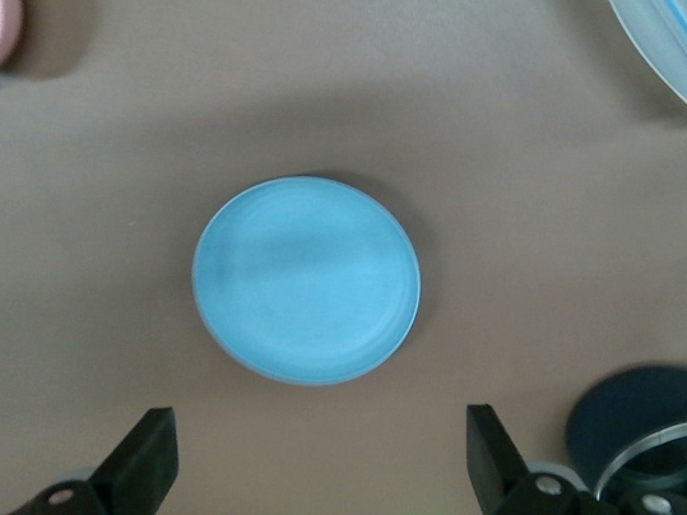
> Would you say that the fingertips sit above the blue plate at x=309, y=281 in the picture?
No.
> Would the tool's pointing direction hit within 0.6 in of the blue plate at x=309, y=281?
no
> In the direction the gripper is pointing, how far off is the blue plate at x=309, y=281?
28.8 cm forward.
